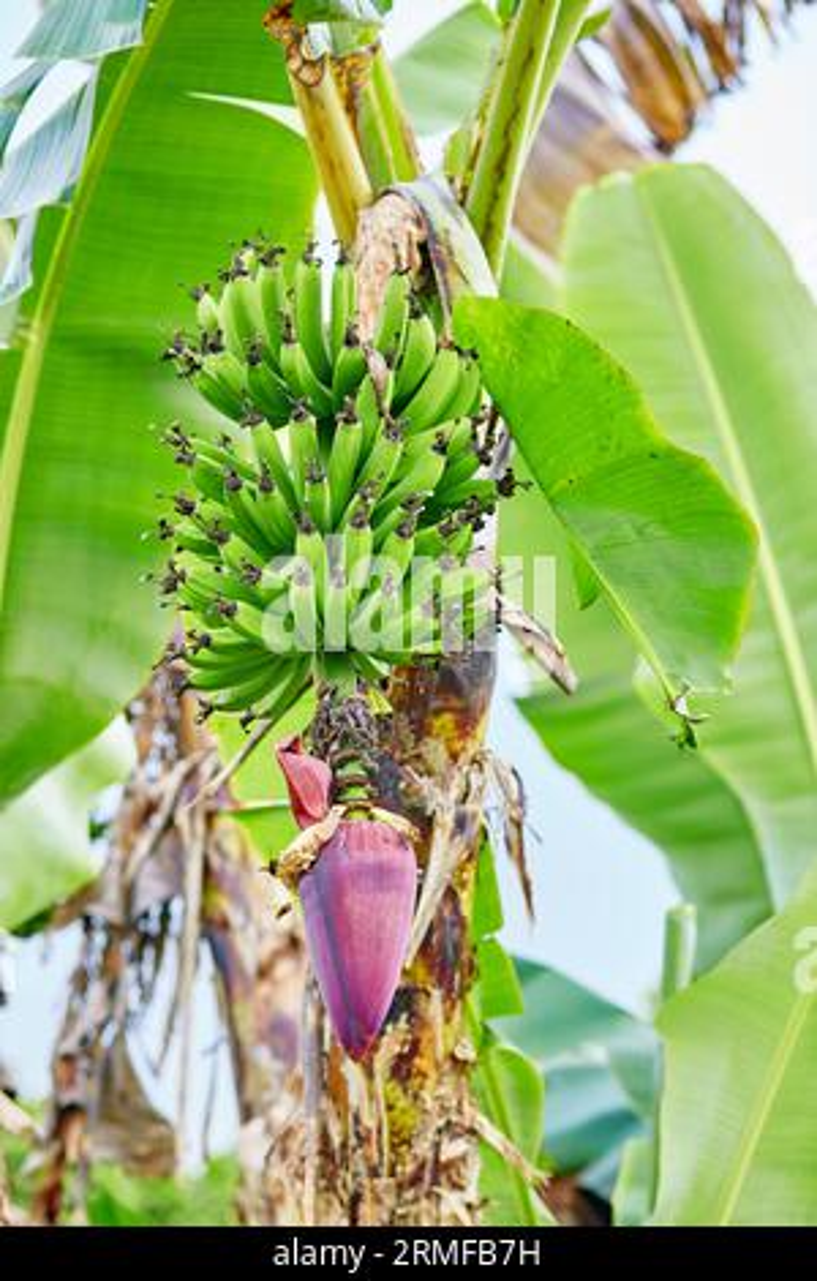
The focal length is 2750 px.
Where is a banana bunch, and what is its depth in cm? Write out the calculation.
Position in the image: (322, 491)
Opposite edges: (279, 715), (339, 263)
Apparent span = √((339 − 279)² + (715 − 263)²) = 456 px
True span ≈ 50.6 cm
Distance from the camera = focal length × true span / apparent span = 2750 × 50.6 / 456 = 305.2 cm
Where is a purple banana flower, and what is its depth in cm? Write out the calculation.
Position in the image: (352, 906)
Opposite edges: (298, 742), (366, 1056)
Apparent span = √((366 − 298)² + (1056 − 742)²) = 321 px
True span ≈ 32.0 cm
Distance from the camera = focal length × true span / apparent span = 2750 × 32.0 / 321 = 274.1 cm
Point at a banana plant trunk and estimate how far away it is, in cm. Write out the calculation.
Position in the image: (423, 1045)
Opposite edges: (369, 1225), (467, 658)
Apparent span = √((467 − 369)² + (1225 − 658)²) = 575 px
True span ≈ 68.0 cm
Distance from the camera = focal length × true span / apparent span = 2750 × 68.0 / 575 = 325.2 cm
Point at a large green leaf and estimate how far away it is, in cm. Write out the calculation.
Position in the image: (619, 489)
Opposite edges: (486, 298), (728, 660)
Apparent span = √((728 − 486)² + (660 − 298)²) = 435 px
True span ≈ 48.8 cm
Distance from the camera = focal length × true span / apparent span = 2750 × 48.8 / 435 = 308.5 cm
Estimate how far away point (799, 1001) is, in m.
3.748
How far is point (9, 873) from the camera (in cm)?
440.2
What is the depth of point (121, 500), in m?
3.889
